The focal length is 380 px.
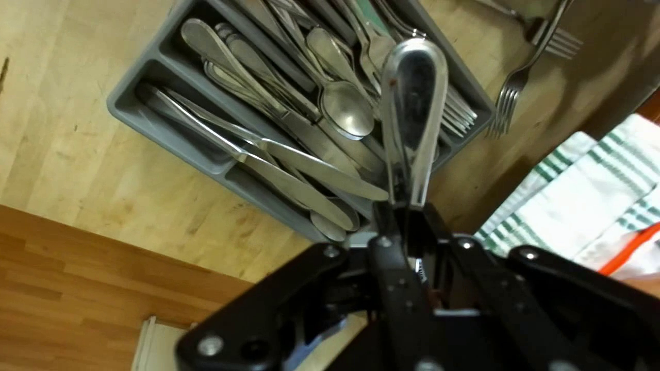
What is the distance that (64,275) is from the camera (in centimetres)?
151.2

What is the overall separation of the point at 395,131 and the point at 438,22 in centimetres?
28.9

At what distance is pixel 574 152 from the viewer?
0.367 meters

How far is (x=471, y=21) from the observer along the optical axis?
401 mm

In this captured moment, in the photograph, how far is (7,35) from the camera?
323 millimetres

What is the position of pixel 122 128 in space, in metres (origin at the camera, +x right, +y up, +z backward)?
(-0.213, 0.060, -0.384)

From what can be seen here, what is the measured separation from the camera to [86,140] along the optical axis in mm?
382

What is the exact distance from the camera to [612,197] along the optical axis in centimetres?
35.2

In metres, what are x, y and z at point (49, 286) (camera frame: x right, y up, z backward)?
(-1.142, -0.400, -1.528)

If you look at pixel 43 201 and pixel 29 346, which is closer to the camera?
pixel 43 201

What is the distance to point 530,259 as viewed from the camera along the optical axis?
116 mm

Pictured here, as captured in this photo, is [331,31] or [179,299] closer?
[331,31]

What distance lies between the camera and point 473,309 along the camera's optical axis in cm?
10.1

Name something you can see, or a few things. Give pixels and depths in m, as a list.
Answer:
- striped towel [592, 190]: 0.356 m
- knife [415, 98]: 0.156 m
- grey cutlery tray [170, 136]: 0.364 m

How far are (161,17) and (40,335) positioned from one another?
1.910 metres

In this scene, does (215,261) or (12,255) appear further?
(12,255)

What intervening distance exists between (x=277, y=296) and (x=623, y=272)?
0.416 meters

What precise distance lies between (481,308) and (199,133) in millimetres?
327
